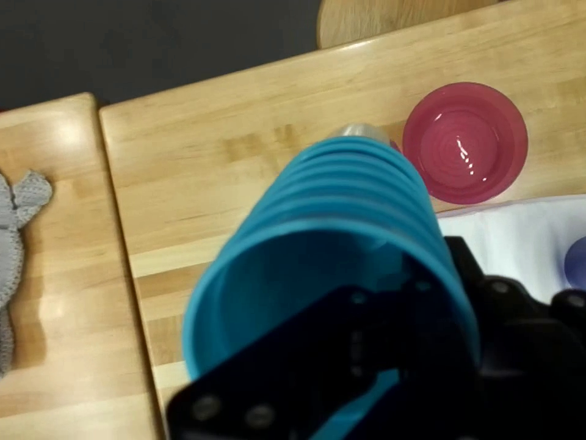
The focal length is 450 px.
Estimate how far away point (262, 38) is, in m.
1.48
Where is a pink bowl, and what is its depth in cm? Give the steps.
Pixel: (464, 130)
Edges: (434, 90), (500, 192)
Span in the image = √((500 - 434)² + (192 - 90)²) = 121 px
True span ≈ 12.3 cm
Distance = focal length × true span / span in the image = 450 × 12.3 / 121 = 45.7 cm
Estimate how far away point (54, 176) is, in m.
0.54
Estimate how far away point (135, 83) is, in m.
1.52
